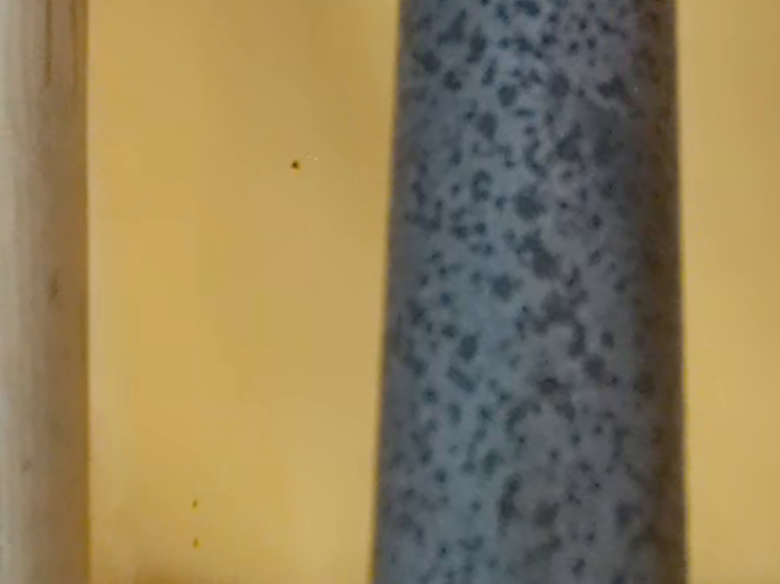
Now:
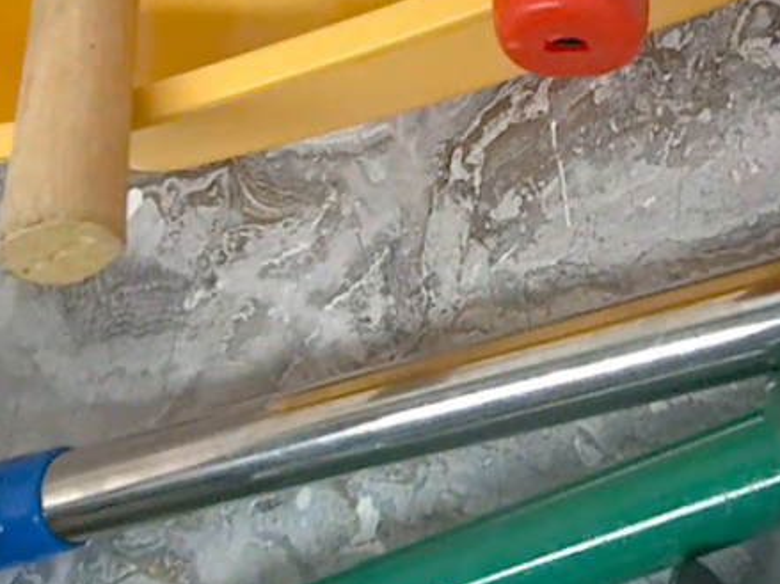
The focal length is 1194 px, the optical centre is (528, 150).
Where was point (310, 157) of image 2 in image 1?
out of view
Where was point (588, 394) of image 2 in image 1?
out of view
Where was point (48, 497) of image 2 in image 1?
out of view
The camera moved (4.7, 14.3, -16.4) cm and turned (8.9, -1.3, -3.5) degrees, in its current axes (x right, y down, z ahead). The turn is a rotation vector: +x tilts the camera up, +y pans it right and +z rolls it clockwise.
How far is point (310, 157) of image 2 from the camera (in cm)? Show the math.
Match in image 1: out of view, so can't triangulate
Depth by eye ≈ 33.4 cm
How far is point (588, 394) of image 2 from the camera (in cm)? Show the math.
Match in image 1: out of view, so can't triangulate
Depth by eye ≈ 26.1 cm
